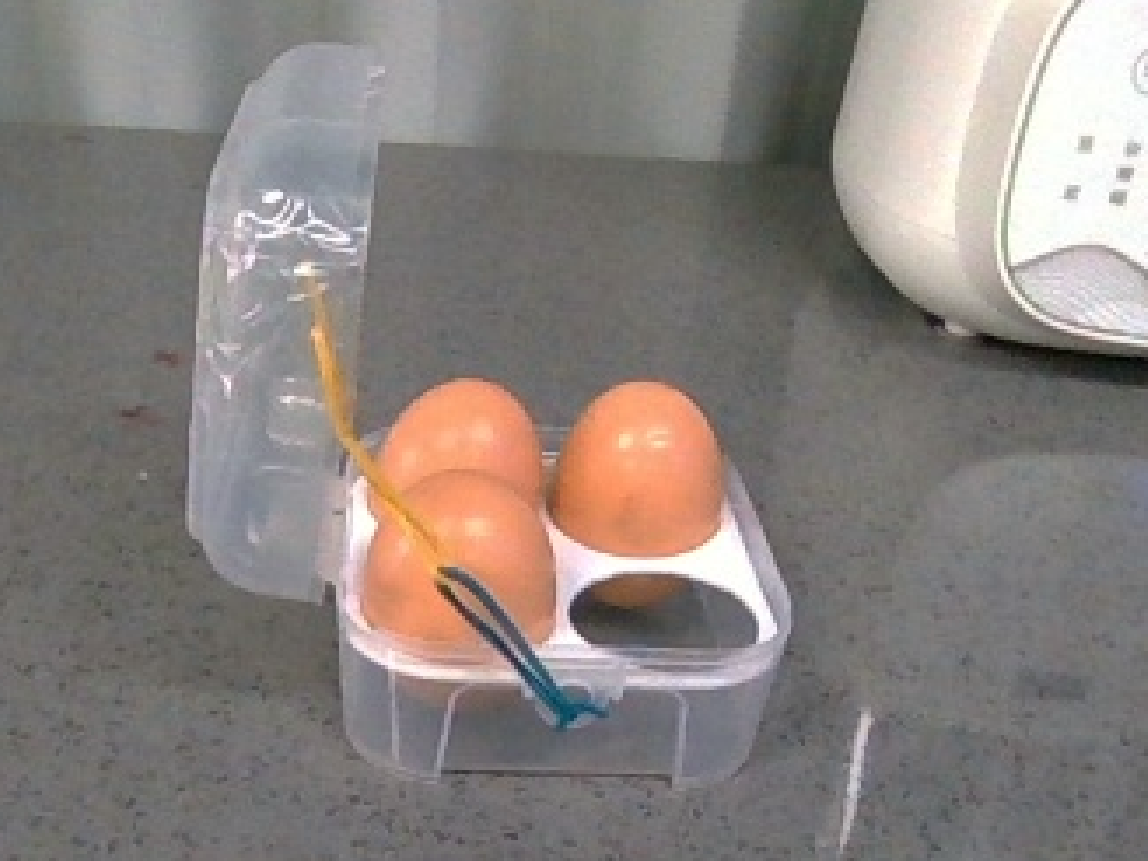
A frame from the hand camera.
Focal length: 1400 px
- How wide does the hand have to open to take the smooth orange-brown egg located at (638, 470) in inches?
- 1.5 inches
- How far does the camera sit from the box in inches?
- 11.4 inches
